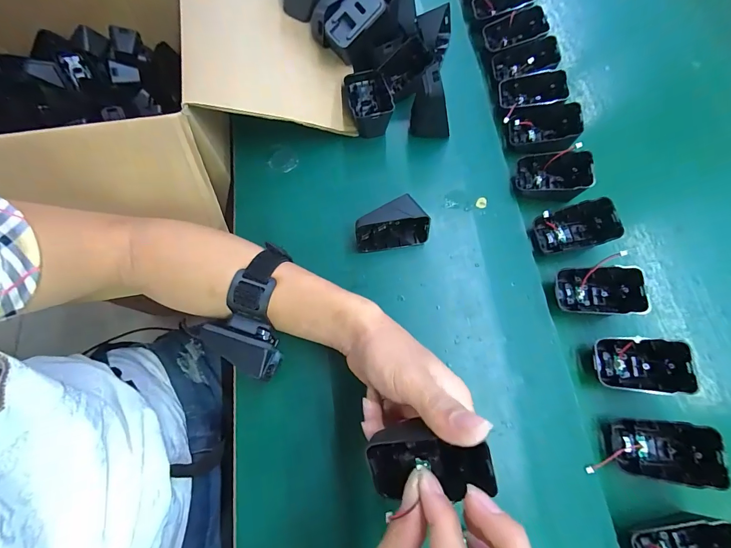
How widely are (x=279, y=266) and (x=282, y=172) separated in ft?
0.473

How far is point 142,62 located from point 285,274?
0.567 m

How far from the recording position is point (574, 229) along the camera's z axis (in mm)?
348

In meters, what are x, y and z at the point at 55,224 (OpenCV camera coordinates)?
(-0.229, -0.037, 0.250)

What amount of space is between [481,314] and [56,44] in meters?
0.762

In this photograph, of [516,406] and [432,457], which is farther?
[516,406]

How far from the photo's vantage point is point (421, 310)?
0.324 meters

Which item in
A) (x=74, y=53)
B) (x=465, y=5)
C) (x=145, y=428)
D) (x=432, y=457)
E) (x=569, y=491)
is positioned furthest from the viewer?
(x=74, y=53)

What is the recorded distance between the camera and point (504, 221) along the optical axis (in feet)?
1.160

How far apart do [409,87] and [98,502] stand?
1.651 feet

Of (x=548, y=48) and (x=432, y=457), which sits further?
(x=548, y=48)

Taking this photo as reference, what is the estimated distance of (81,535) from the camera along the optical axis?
0.266m

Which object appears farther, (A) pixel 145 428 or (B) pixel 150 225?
(A) pixel 145 428

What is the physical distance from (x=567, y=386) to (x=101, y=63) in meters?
0.788

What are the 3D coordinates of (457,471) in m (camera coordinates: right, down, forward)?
(0.051, 0.110, 0.190)

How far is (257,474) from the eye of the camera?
0.286 metres

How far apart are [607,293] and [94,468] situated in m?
0.471

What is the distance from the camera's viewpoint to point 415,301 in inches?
12.83

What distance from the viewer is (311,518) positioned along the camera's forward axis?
271 mm

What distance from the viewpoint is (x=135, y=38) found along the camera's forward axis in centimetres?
56.4

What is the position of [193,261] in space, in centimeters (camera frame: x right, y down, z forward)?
(-14.3, -1.1, 28.1)

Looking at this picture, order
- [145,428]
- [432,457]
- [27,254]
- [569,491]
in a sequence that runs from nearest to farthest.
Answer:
[432,457]
[27,254]
[569,491]
[145,428]

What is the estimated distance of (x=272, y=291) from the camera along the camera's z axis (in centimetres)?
27.0
